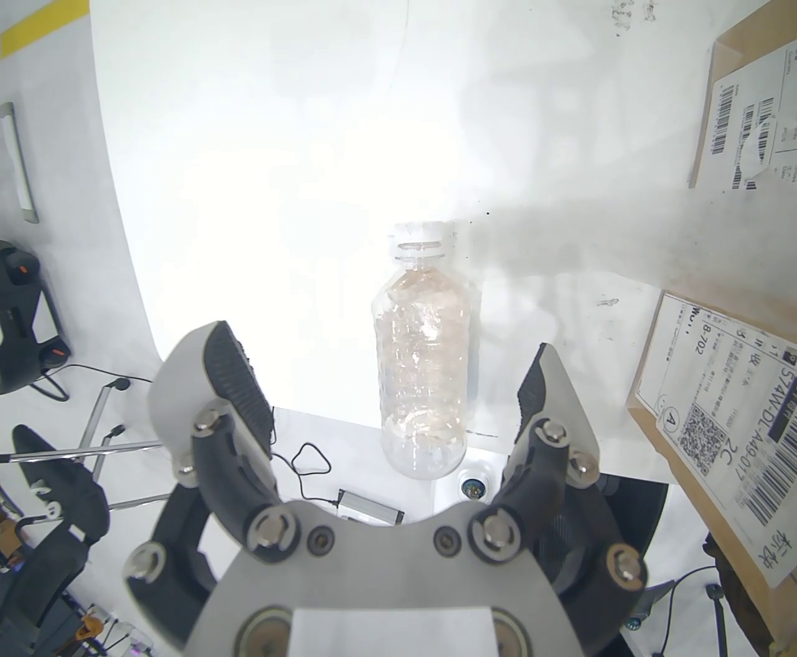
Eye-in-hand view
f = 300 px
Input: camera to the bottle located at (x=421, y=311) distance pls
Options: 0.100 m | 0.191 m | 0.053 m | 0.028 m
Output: 0.191 m
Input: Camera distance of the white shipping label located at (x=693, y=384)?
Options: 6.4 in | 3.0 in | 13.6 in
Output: 6.4 in
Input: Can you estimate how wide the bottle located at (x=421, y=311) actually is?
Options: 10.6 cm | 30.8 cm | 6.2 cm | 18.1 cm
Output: 6.2 cm
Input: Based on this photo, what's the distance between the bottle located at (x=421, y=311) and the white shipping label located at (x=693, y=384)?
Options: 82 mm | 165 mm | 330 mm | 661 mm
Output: 165 mm
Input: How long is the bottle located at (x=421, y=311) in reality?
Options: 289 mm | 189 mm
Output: 189 mm
